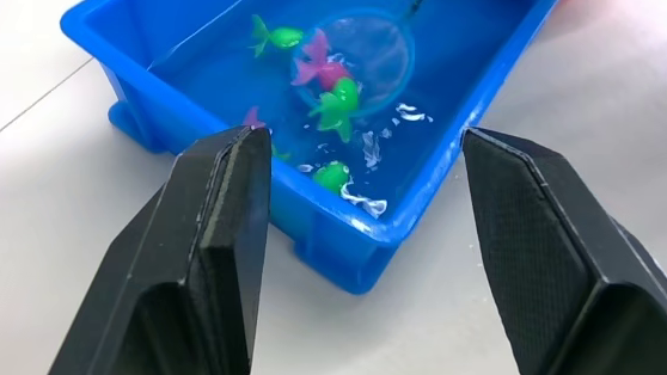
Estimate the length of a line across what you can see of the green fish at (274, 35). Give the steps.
Actual span ≈ 3.0 cm
Endpoints: (253, 35), (302, 37)
Span in pixels = √((302 − 253)² + (37 − 35)²) = 49 px
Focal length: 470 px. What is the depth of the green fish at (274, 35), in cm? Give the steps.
Distance = focal length × actual span / span in pixels = 470 × 3.0 / 49 = 28.8 cm
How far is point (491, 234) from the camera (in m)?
0.08
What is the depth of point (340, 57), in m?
0.28
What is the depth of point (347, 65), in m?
0.28
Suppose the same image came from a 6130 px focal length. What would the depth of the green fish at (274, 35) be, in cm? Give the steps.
Distance = focal length × actual span / span in pixels = 6130 × 3.0 / 49 = 375.3 cm
